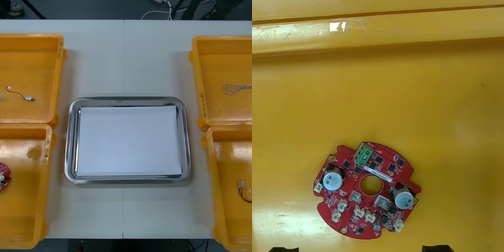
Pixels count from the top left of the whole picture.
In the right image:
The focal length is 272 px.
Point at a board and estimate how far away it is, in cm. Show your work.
Location: (366, 190)
Endpoints: (321, 168), (410, 213)
Apparent size = √((410 - 321)² + (213 - 168)²) = 100 px
Real size ≈ 9.0 cm
Distance = focal length × real size / apparent size = 272 × 9.0 / 100 = 24.5 cm
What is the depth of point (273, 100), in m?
0.223
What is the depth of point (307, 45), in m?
0.149
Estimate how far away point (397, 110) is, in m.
0.225
